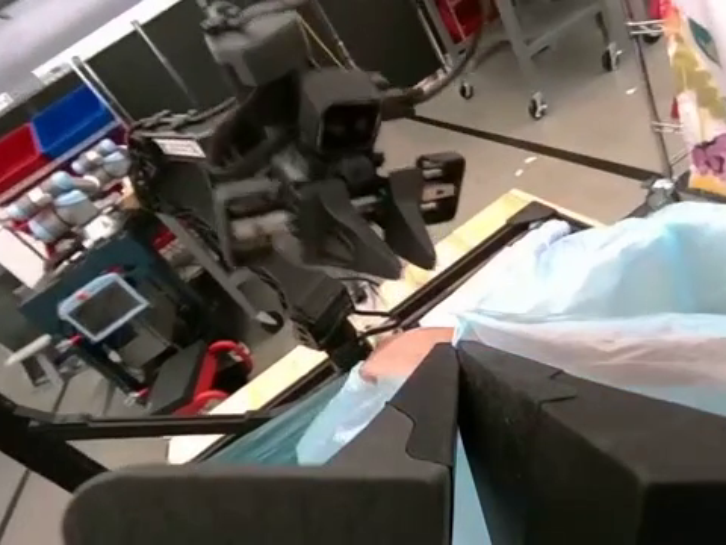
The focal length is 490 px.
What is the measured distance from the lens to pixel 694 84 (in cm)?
128.4

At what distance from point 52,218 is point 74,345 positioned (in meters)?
0.612

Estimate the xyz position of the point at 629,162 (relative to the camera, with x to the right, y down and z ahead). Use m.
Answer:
(1.234, -0.507, 2.153)

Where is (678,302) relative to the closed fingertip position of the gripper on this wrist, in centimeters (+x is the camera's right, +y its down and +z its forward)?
(12.4, -0.6, 10.3)

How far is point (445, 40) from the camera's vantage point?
4285 millimetres

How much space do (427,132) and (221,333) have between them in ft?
7.294

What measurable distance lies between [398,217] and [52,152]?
12.269 feet

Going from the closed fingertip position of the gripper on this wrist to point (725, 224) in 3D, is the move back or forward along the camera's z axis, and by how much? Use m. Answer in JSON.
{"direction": "forward", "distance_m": 0.088}

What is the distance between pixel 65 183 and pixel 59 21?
91.43 inches

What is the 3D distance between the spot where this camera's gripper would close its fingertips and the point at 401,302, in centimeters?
67.3

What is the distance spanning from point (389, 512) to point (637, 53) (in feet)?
6.039

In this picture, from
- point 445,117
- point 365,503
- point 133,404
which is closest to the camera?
point 365,503

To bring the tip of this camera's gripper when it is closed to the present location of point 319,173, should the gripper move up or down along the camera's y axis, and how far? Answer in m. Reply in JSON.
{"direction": "up", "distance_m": 0.086}

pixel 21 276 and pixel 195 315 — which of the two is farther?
pixel 21 276

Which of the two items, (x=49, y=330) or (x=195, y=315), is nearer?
(x=49, y=330)

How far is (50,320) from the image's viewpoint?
244.6 cm

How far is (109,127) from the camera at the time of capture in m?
3.486

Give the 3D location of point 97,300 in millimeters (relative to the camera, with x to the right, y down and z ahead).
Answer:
(-1238, 132, 2414)

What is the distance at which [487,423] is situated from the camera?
0.069m

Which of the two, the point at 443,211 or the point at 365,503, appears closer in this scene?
the point at 365,503

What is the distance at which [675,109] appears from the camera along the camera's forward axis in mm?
1446

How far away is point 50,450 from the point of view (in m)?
0.620

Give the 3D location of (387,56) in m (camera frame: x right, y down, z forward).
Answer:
(0.239, -1.970, 4.477)

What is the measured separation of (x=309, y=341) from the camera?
2.165 ft

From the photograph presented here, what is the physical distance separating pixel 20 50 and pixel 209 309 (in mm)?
2702

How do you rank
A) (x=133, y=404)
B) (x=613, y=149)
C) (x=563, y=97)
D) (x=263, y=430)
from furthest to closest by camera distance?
(x=563, y=97) > (x=133, y=404) > (x=613, y=149) > (x=263, y=430)

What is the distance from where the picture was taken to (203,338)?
2.663 m
